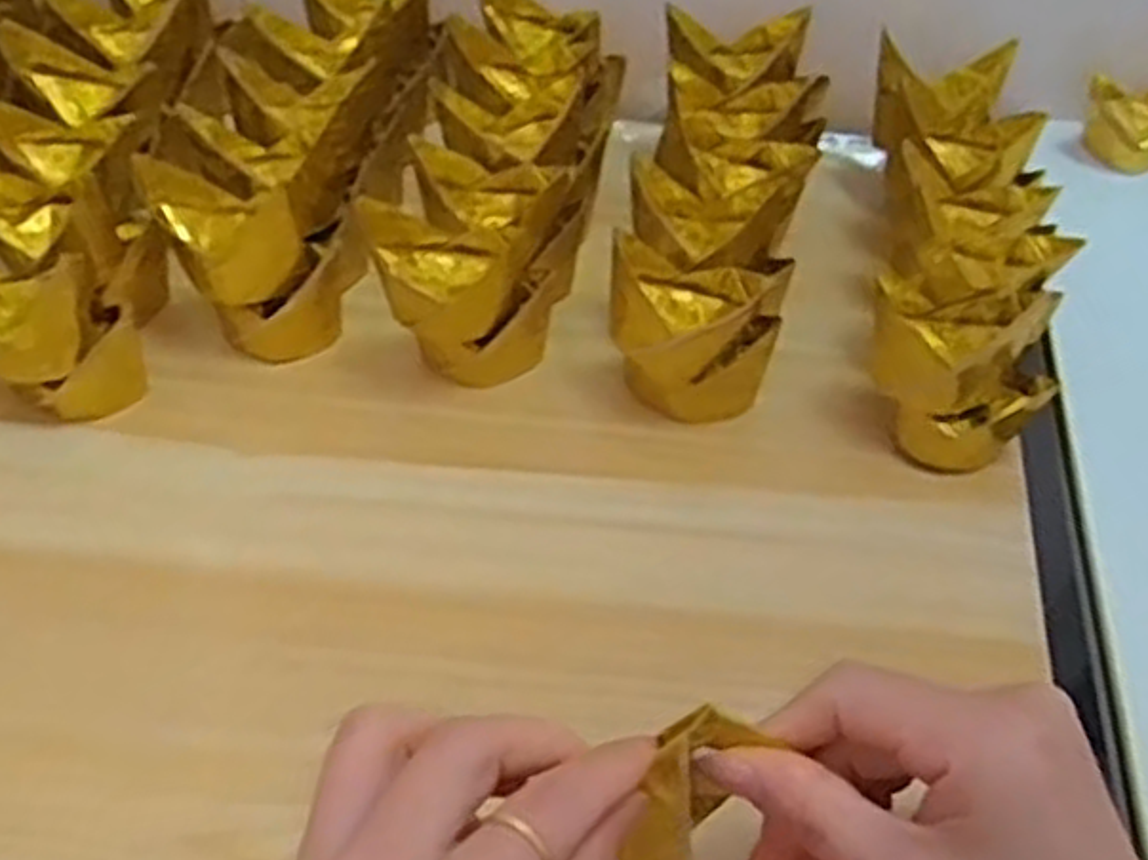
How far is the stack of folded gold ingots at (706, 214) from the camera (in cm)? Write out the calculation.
Edge pixels: (770, 20), (679, 423)
Real size ≈ 16.0 cm
Apparent size = √((770 − 679)² + (423 − 20)²) = 413 px
Focal length ≈ 1250 px
Depth = focal length × real size ÷ apparent size = 1250 × 16.0 ÷ 413 = 48.4 cm
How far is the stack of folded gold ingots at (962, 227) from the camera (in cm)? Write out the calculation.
Edge pixels: (975, 60), (975, 472)
Real size ≈ 15.7 cm
Apparent size = 472 − 60 = 412 px
Depth = focal length × real size ÷ apparent size = 1250 × 15.7 ÷ 412 = 47.6 cm
